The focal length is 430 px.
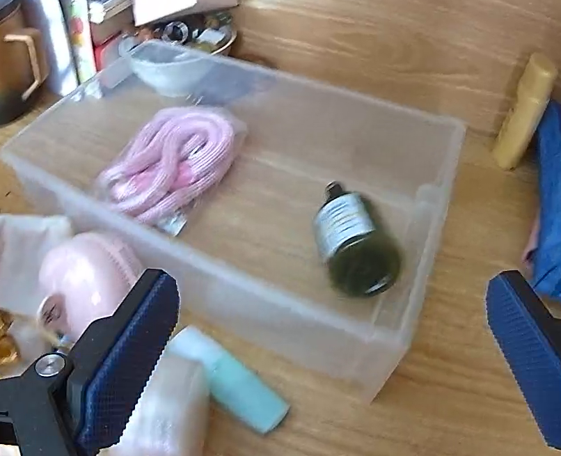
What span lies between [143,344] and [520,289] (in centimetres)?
9.0

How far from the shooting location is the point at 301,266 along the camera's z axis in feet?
0.896

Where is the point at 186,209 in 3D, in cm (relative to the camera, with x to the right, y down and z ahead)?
(-6.5, -1.1, 29.1)

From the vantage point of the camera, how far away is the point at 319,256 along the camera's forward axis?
27.8cm

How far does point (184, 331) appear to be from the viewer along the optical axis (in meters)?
0.231

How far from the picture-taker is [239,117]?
1.067 feet

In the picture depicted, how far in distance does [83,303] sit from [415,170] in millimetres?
227

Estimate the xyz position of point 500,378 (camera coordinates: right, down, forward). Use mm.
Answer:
(125, 94, 220)

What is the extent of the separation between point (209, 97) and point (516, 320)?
0.296 metres

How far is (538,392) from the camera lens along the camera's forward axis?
0.074m

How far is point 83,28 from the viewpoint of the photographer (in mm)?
331

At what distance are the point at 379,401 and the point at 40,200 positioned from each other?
0.232 metres

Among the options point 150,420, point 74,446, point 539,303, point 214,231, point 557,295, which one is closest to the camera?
point 74,446

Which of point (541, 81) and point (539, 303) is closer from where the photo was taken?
point (539, 303)

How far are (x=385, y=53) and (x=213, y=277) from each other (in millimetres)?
274

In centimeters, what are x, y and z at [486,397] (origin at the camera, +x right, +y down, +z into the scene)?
(11.4, 10.2, 21.3)

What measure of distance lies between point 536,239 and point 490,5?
0.192m

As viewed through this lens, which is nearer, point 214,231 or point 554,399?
point 554,399

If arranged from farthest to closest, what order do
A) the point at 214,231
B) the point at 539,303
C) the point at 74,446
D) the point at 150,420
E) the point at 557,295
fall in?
the point at 214,231, the point at 557,295, the point at 150,420, the point at 539,303, the point at 74,446

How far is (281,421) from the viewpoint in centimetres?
21.0

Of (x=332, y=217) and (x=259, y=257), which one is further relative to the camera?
(x=259, y=257)

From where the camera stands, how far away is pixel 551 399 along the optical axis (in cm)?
6.8

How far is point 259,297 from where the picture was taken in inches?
7.04
